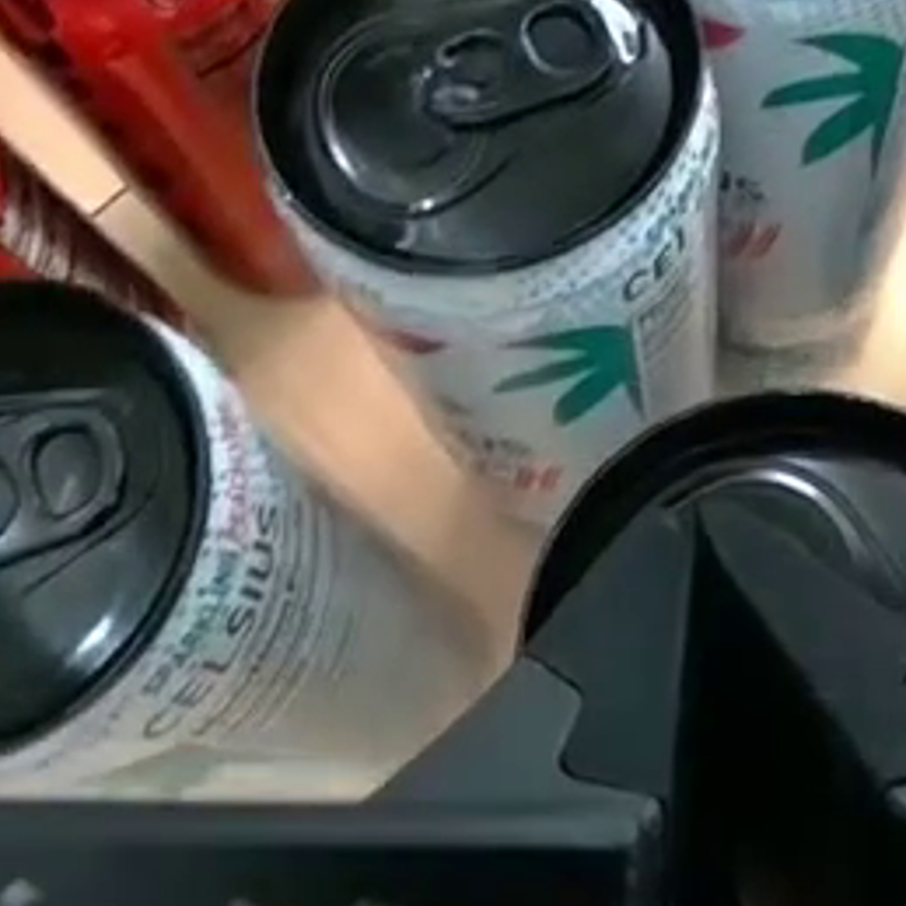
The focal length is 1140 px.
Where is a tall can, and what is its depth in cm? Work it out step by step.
Location: (487, 106)
Endpoints: (348, 299), (699, 44)
Size in pixels = √((699 − 348)² + (299 − 44)²) = 434 px
Actual size ≈ 4.7 cm
Distance = focal length × actual size ÷ size in pixels = 1140 × 4.7 ÷ 434 = 12.3 cm
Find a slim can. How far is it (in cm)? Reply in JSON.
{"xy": [54, 596], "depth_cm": 10.8}
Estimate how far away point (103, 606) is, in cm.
10.7
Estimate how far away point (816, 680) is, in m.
0.071
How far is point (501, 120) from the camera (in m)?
0.122
